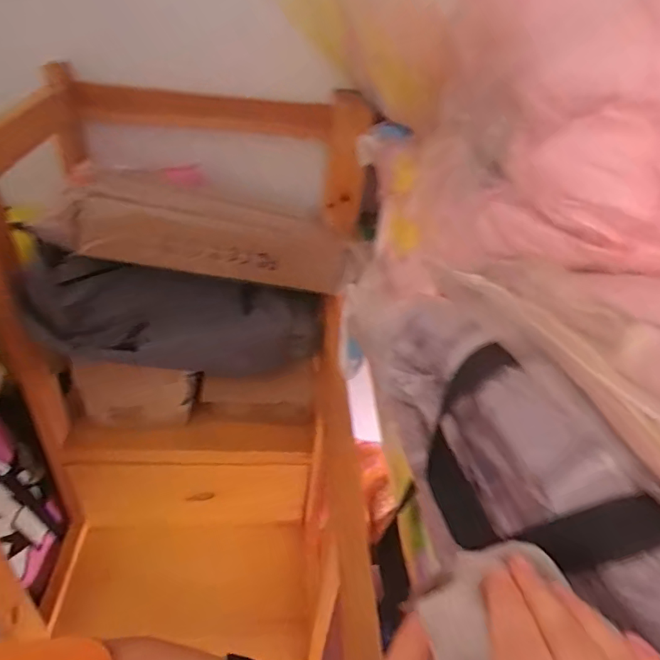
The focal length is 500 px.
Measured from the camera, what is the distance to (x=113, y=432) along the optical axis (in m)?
0.94

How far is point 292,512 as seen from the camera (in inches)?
42.44

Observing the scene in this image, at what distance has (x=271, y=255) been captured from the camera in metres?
0.79

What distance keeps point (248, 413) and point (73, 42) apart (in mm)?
656

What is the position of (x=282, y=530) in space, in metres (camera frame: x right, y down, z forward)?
(-0.104, 0.436, 1.091)

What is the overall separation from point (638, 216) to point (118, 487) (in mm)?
976

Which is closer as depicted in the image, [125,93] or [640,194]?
[640,194]

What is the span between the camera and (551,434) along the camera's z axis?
31.5 cm

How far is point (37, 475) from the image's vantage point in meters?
0.98

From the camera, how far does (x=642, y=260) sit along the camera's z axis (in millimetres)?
328

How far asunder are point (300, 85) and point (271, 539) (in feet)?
3.18

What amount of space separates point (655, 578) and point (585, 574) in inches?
1.35

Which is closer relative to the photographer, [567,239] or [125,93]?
[567,239]

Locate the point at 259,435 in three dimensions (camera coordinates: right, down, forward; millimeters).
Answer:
(-143, 214, 1015)

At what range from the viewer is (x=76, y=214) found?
2.139 ft

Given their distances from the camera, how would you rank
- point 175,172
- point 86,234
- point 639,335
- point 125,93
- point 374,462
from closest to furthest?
point 639,335 < point 86,234 < point 125,93 < point 175,172 < point 374,462

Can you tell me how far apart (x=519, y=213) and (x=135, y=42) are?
611 mm

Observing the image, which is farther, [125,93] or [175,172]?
[175,172]

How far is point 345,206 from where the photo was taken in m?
0.95

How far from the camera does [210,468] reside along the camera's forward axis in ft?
3.18

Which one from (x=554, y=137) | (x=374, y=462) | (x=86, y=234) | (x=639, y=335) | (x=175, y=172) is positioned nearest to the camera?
(x=639, y=335)

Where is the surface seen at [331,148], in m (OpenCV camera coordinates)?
(0.003, -0.338, 0.934)

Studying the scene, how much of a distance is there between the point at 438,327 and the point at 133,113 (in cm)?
68.4
